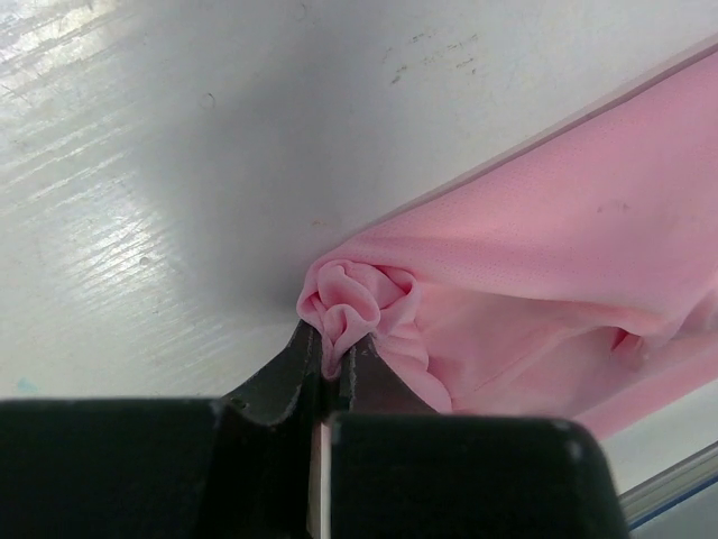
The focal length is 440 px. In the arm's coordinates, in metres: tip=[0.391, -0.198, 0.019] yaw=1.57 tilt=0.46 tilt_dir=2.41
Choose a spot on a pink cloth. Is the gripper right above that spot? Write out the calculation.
Pink cloth: at (550, 289)
Where the gripper would land: (333, 310)
Gap right in the image ≈ 0.084 m
Gap up in the image ≈ -0.001 m
Image right, in the arm's axes = (cos(yaw), sin(yaw)) = (cos(1.57), sin(1.57)) = (0.001, 1.000)
Image up, in the arm's axes = (-sin(yaw), cos(yaw)) = (-1.000, 0.001)
Move = gap right · image right + gap up · image up = 0.084 · (0.001, 1.000) + (-0.001) · (-1.000, 0.001) = (0.001, 0.084) m
New position = tip + move = (0.391, -0.198) + (0.001, 0.084) = (0.392, -0.114) m
Distance to move = √(0.001² + 0.084²) = 0.084 m
Lined up (within 0.02 m)? 0.084 ≥ 0.02, so no
